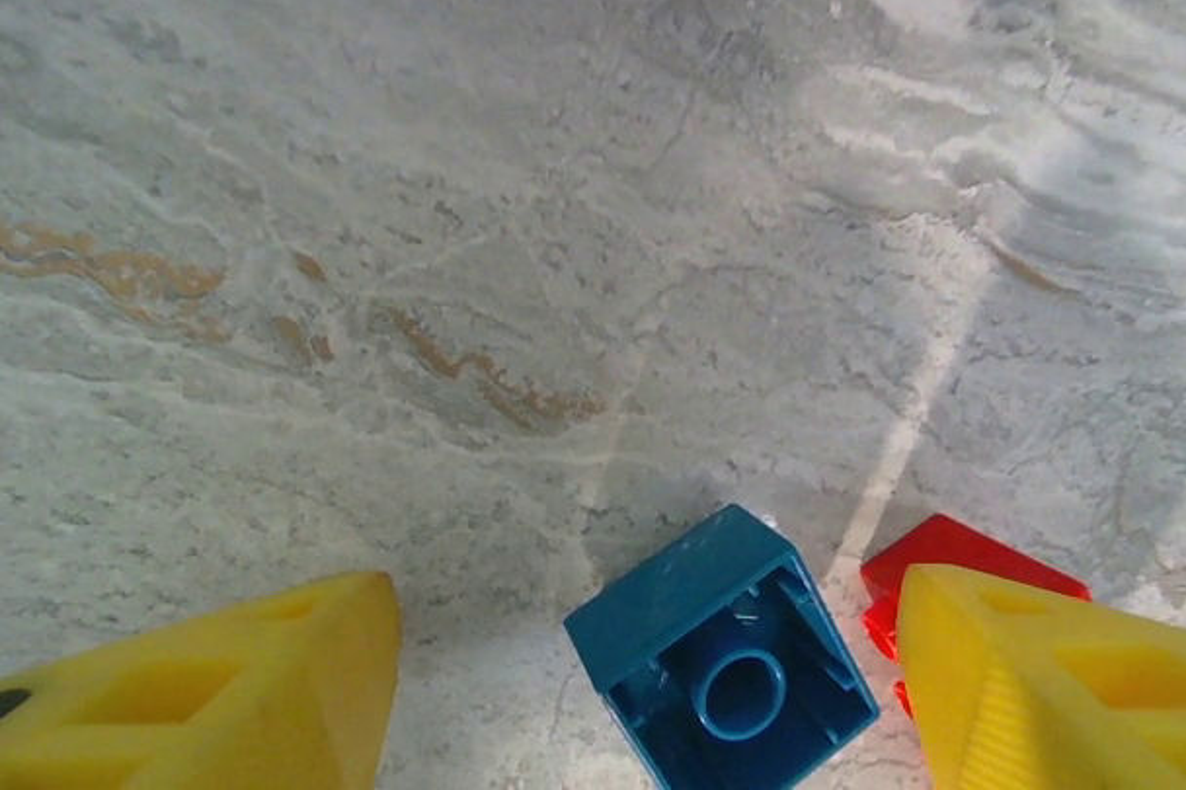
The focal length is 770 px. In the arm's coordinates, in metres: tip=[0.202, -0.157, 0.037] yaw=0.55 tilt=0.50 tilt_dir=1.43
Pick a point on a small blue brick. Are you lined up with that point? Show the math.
Small blue brick: at (722, 673)
Where the gripper would land: (589, 540)
Gap right in the image: about 0.015 m
Gap up in the image: about -0.016 m
Image right, in the arm's axes = (cos(yaw), sin(yaw)) = (cos(0.55), sin(0.55)) = (0.853, 0.523)
Image up, in the arm's axes = (-sin(yaw), cos(yaw)) = (-0.523, 0.853)
Move = gap right * image right + gap up * image up = 0.015 * (0.853, 0.523) + (-0.016) * (-0.523, 0.853) = (0.021, -0.006) m
New position = tip + move = (0.202, -0.157) + (0.021, -0.006) = (0.223, -0.163) m
Length of the move = sqrt(0.021^2 + (-0.006)^2) = 0.022 m
Lined up (within 0.02 m)? 0.022 >= 0.02, so no
